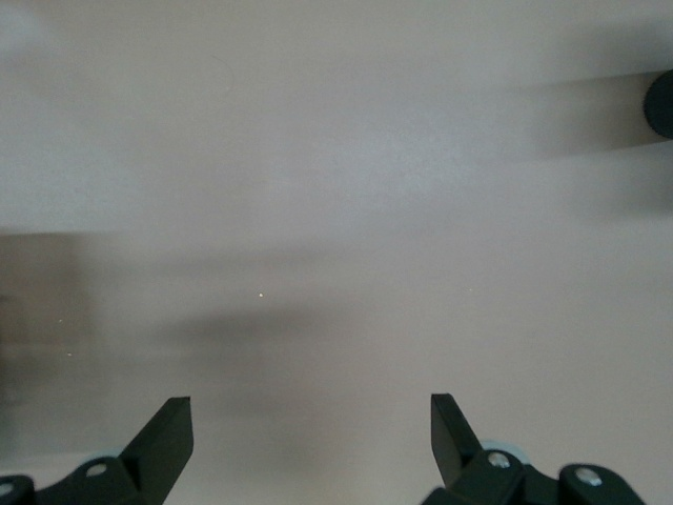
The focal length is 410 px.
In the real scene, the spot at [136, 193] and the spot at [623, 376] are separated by 30.7 inches, point to point.
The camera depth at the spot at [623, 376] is 24.2 inches.
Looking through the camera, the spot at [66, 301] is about 24.3 inches away.
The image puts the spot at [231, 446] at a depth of 25.4 inches.
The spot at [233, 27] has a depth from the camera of 21.9 inches.
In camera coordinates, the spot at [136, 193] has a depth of 23.3 inches.
